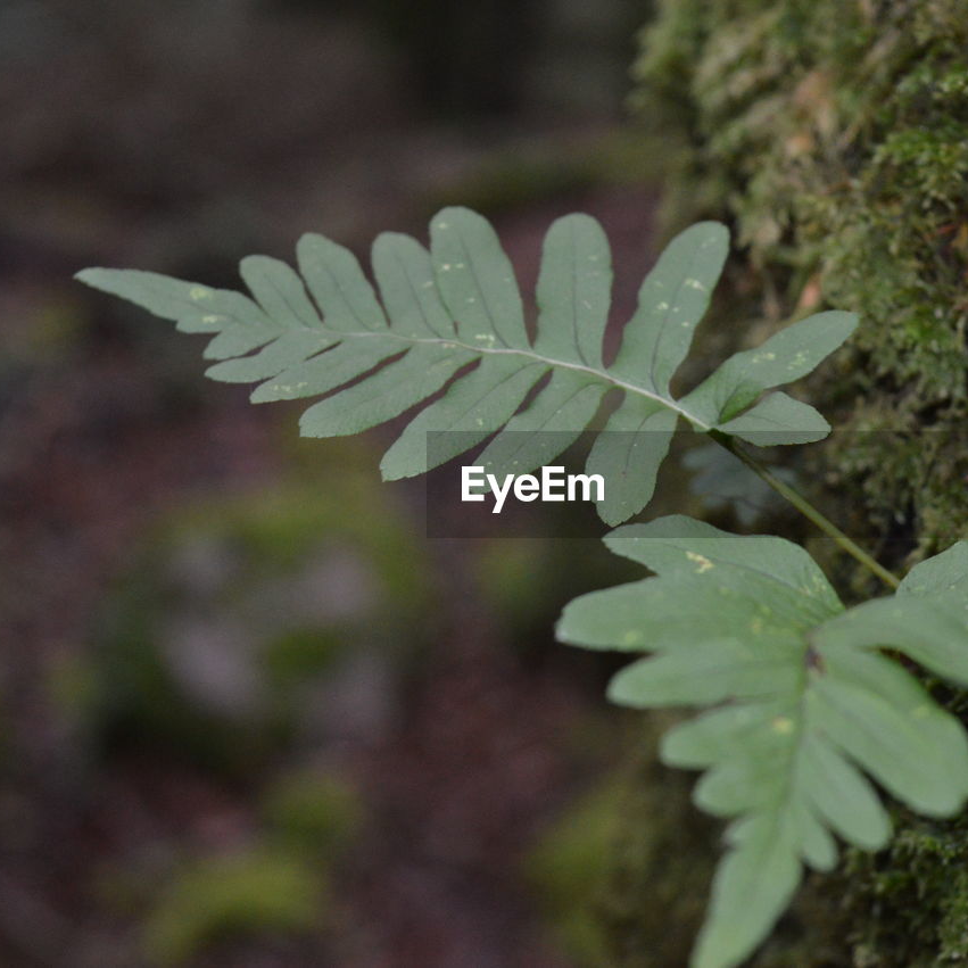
So how far away from us is the fern stem near (804, 506) in this picture in cm? No need to be exact. Digits only. 23
